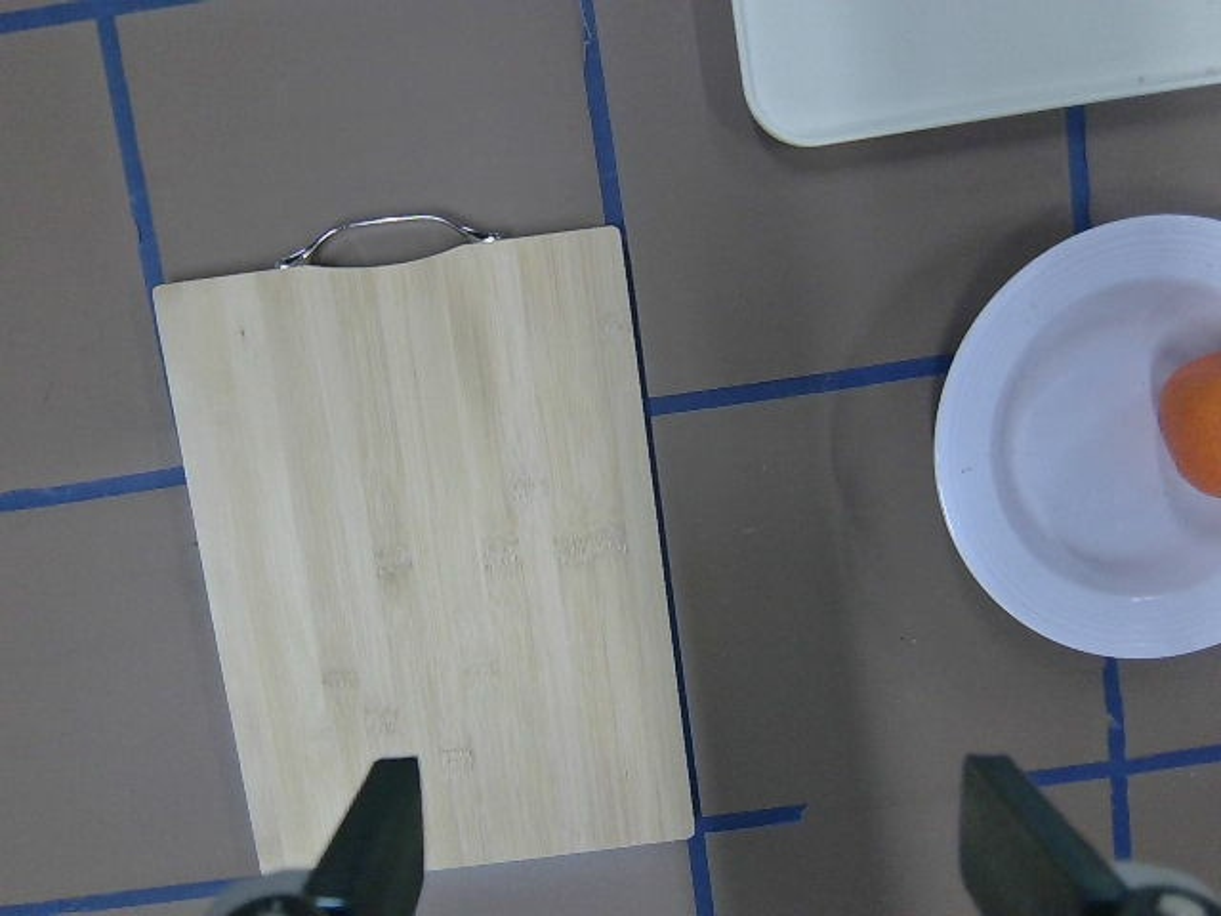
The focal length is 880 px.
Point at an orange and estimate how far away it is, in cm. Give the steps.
Position in the image: (1189, 409)
Edges: (1189, 363), (1189, 481)
Size in the image = 481 - 363 = 118 px
Real size: about 5.9 cm
Depth = focal length * real size / size in the image = 880 * 5.9 / 118 = 44.0 cm
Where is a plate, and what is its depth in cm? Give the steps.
Position in the image: (1075, 520)
Edges: (1077, 237), (1077, 647)
Size in the image = 647 - 237 = 410 px
Real size: about 20.7 cm
Depth = focal length * real size / size in the image = 880 * 20.7 / 410 = 44.4 cm
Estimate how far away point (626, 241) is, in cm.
46.1
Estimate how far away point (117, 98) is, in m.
0.452
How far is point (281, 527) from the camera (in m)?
0.474
